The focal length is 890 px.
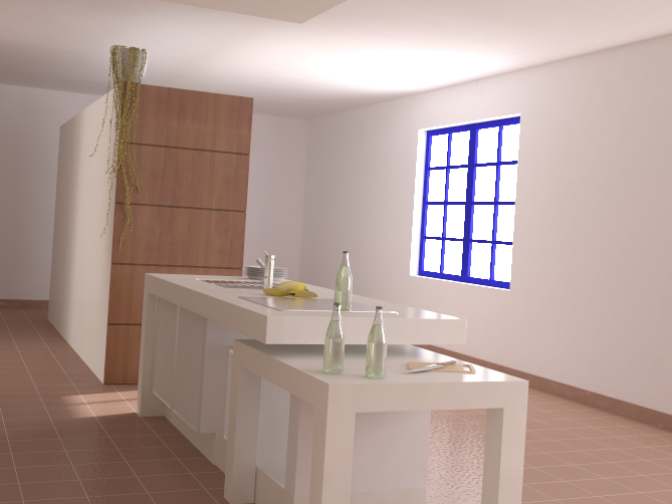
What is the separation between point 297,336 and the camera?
126 inches

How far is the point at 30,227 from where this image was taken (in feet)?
33.4

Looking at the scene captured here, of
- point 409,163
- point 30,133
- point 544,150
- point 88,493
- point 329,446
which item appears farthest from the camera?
point 30,133

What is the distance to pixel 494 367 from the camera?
729cm

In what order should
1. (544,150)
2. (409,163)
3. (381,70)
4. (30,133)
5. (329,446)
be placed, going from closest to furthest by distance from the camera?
1. (329,446)
2. (544,150)
3. (381,70)
4. (409,163)
5. (30,133)

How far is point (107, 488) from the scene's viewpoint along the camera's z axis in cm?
370

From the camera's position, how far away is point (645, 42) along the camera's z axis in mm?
5834

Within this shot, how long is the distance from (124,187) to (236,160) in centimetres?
79

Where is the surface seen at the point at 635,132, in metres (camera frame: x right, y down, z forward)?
(2.00, -0.80, 5.89)

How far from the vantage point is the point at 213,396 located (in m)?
4.12

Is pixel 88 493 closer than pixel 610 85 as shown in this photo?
Yes

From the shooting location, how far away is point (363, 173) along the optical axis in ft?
32.3

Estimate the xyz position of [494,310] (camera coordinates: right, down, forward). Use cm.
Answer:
(131, 48, 734)

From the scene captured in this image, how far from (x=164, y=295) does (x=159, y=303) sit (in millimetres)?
329

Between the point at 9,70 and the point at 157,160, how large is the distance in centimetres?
382

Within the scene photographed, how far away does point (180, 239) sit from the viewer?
607cm

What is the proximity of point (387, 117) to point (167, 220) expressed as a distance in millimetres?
3905

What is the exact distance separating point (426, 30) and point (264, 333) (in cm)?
344

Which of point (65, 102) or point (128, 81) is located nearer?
point (128, 81)

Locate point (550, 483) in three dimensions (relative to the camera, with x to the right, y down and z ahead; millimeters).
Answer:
(999, 1075, 4150)

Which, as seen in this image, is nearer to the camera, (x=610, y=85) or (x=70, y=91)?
(x=610, y=85)

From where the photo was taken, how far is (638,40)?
586 centimetres

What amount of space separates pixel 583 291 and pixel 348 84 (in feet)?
10.8
